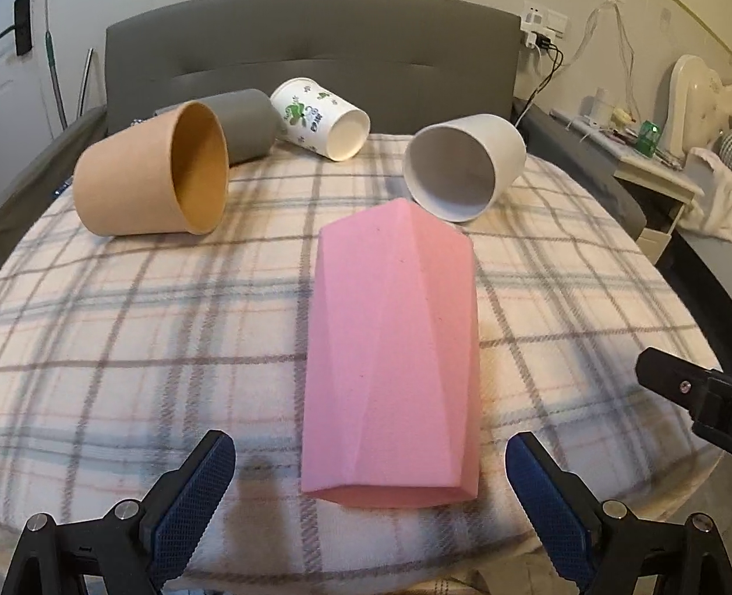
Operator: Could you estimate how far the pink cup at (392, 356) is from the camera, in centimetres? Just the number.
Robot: 9.4
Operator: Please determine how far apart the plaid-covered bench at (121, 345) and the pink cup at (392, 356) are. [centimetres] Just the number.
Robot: 14.3
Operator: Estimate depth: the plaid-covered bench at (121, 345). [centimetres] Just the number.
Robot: 15.1
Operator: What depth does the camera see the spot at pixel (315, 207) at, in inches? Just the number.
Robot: 9.8
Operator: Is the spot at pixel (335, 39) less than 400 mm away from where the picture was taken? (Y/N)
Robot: N
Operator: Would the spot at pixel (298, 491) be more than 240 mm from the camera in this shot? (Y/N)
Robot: N
